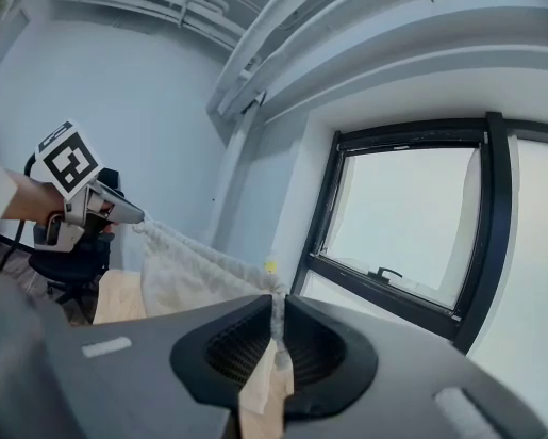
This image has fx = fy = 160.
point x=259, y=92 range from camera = 39 in.
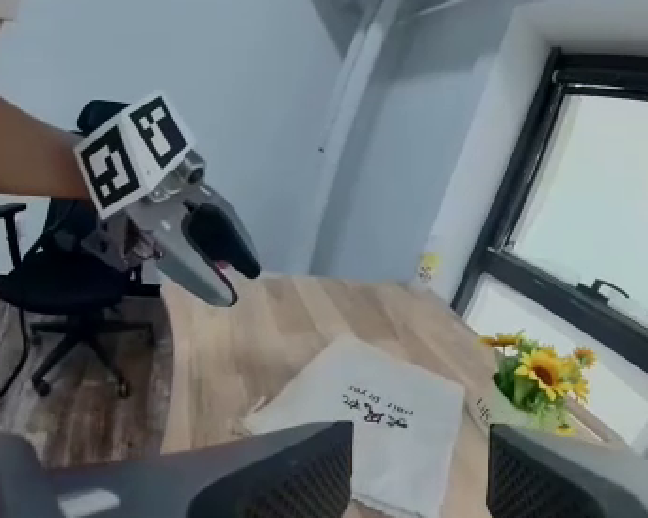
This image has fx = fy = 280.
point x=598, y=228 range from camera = 25 in.
